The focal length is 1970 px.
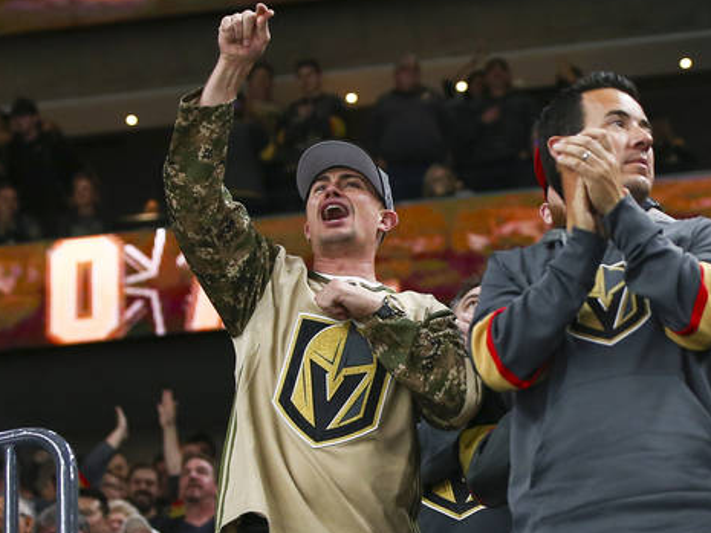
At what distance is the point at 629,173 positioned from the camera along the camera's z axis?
4.53 metres

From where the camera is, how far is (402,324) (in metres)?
4.60

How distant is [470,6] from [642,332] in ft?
47.2

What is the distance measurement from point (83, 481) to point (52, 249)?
23.3 feet

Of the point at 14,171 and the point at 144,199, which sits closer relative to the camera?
the point at 14,171

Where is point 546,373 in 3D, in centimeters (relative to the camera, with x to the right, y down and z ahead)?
(41, 23, 420)

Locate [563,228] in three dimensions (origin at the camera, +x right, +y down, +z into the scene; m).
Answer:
(0.48, -0.09, 4.50)

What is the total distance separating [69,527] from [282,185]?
12.0m

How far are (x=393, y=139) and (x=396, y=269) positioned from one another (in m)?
1.05

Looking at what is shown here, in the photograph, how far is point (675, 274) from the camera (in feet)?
13.1

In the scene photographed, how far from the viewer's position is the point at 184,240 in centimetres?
493

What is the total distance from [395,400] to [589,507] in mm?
887

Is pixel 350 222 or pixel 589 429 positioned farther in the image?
pixel 350 222

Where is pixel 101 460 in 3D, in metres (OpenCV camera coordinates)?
(-1.32, 1.01, 10.31)

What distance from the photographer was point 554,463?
13.3 feet

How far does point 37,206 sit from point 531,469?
13.2 m

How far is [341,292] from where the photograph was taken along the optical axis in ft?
14.9

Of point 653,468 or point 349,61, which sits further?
point 349,61

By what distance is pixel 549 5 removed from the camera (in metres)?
18.1

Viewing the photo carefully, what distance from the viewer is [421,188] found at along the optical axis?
51.2ft

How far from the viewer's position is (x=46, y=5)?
18.5 metres

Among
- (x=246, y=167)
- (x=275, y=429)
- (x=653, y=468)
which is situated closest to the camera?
(x=653, y=468)

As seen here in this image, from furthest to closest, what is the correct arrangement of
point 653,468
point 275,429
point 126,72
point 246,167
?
point 126,72
point 246,167
point 275,429
point 653,468
